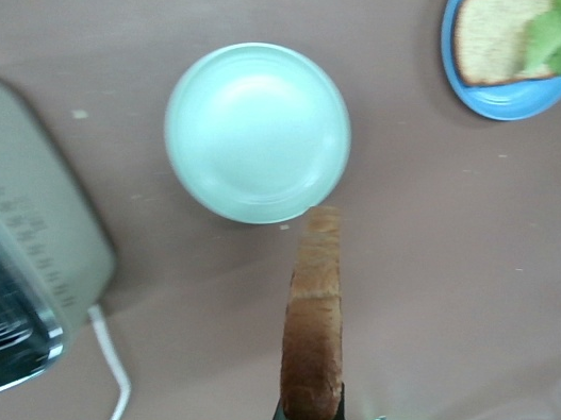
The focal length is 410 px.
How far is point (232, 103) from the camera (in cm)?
45.3
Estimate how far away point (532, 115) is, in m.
0.551
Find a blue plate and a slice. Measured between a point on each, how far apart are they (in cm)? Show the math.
Blue plate: pixel (258, 133), depth ≈ 47.2 cm
Slice: pixel (492, 16), depth ≈ 46.7 cm
Gap across the image ≈ 30.0 cm
Depth gap = 47.2 - 46.7 = 0.5 cm
Straight-line distance = sqrt(gap across the image^2 + depth gap^2) = sqrt(30.0^2 + 0.5^2) = 30.0 cm
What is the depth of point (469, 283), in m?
0.640
